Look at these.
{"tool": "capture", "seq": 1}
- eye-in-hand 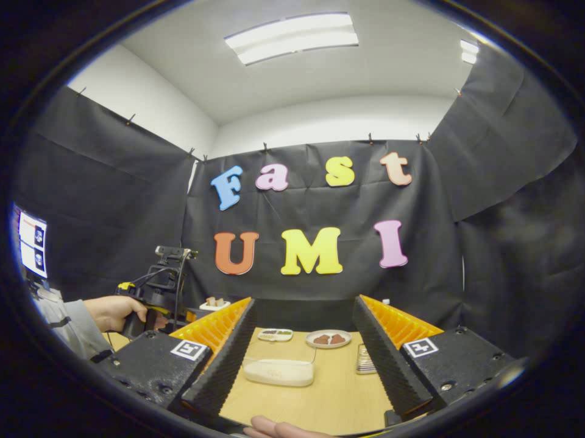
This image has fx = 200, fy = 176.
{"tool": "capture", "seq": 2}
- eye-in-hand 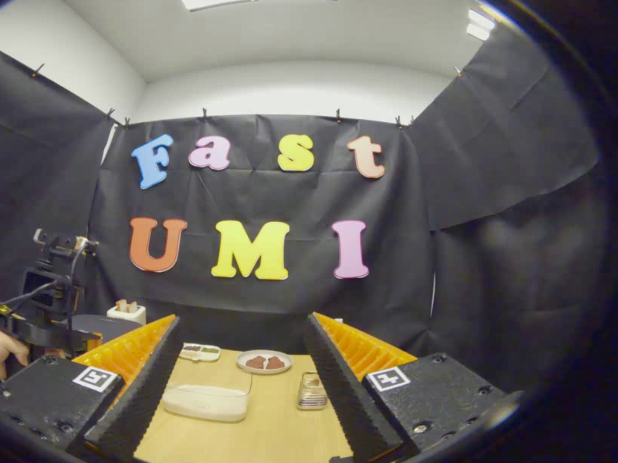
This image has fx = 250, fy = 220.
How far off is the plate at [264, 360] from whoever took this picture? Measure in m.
0.78

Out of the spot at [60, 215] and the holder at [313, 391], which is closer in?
holder at [313, 391]

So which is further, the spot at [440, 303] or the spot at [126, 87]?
spot at [126, 87]

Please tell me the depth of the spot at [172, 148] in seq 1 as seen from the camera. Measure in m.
1.28

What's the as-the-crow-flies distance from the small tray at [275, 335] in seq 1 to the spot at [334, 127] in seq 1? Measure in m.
2.35

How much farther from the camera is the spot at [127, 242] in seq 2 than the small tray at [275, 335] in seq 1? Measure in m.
0.21

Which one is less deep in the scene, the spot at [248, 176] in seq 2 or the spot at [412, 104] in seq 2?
spot at [248, 176] in seq 2

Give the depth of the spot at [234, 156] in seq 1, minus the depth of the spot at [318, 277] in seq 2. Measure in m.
0.43

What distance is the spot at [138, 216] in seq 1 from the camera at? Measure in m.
1.06

